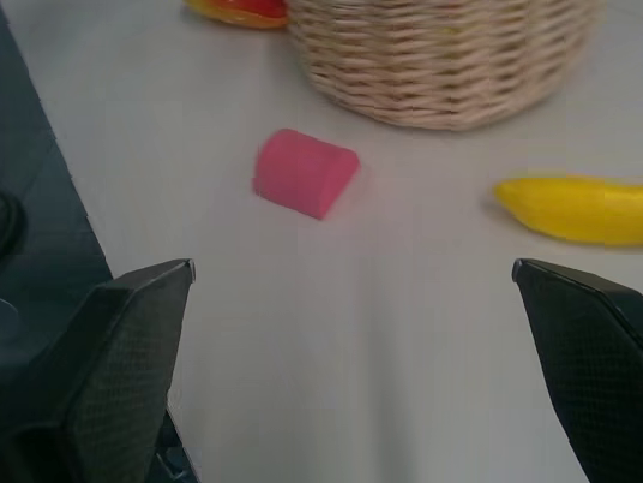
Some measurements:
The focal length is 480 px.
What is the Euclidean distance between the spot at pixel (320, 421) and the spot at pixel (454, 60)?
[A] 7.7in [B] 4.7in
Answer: A
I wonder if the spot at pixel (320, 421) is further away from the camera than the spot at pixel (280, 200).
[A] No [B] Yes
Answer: A
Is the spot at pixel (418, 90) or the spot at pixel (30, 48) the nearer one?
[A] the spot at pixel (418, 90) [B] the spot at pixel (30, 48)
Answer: A
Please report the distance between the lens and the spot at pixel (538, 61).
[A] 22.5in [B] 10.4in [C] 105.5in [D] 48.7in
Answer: B
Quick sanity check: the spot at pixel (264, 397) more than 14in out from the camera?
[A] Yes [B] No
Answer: B
